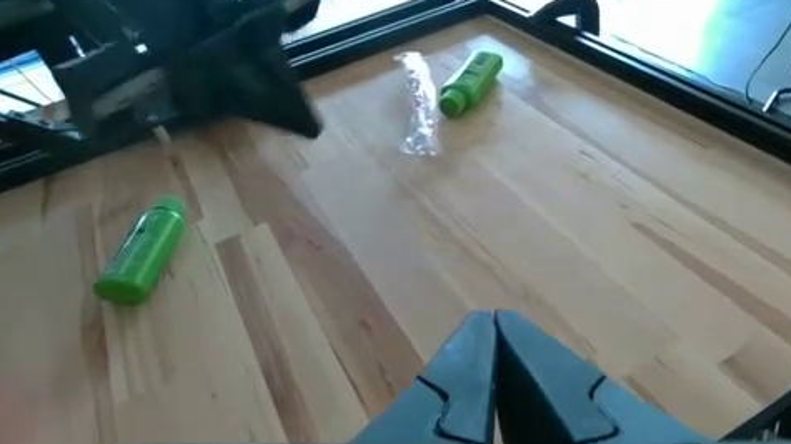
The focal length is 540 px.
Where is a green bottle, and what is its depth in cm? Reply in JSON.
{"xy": [125, 285], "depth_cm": 37.8}
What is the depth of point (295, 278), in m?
0.39
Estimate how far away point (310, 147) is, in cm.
51.8
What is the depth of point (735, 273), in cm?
34.5
